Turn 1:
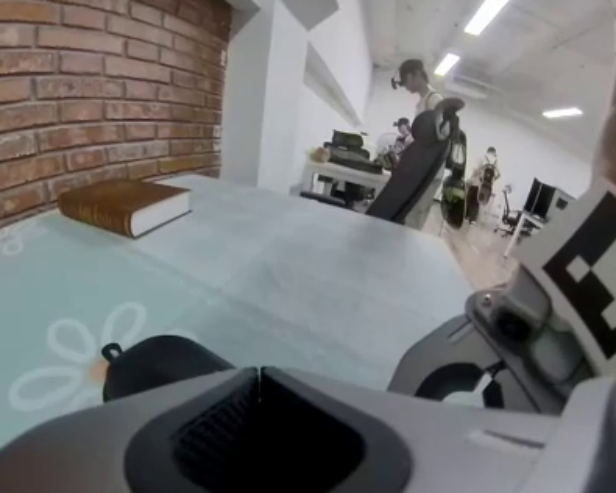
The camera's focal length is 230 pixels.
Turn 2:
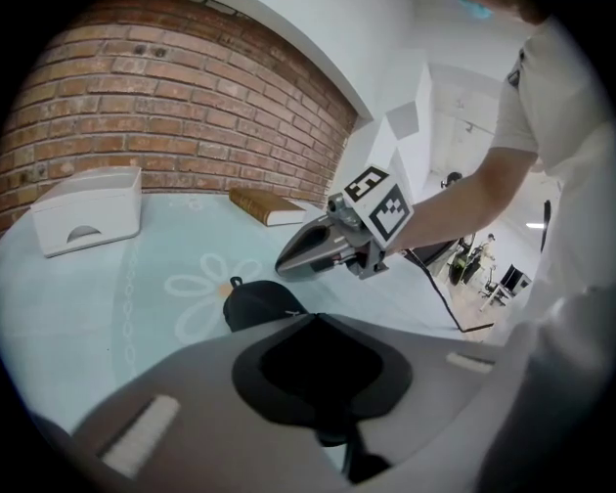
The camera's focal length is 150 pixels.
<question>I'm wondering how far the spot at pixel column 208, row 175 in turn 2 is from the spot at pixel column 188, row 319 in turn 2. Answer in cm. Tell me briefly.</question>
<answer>Roughly 54.0 centimeters in a straight line.</answer>
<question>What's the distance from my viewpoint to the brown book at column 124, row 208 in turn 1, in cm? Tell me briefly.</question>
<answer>Estimated at 28.3 centimeters.</answer>
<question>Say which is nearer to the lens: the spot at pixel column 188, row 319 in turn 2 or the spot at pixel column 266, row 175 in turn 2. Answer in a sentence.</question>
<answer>The spot at pixel column 188, row 319 in turn 2 is nearer.</answer>
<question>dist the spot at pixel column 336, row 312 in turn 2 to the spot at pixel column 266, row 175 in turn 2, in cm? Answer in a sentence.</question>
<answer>I'd say 64.9 centimeters.</answer>
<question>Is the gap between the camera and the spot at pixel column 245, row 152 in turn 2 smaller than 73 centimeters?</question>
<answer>yes</answer>
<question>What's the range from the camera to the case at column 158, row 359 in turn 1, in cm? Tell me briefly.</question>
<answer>Estimated at 10.3 centimeters.</answer>
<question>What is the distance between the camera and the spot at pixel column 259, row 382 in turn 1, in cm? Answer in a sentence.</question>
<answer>Its depth is about 9.7 centimeters.</answer>
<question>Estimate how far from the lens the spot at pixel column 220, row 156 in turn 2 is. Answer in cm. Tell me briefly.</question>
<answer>About 45.2 centimeters from the camera.</answer>
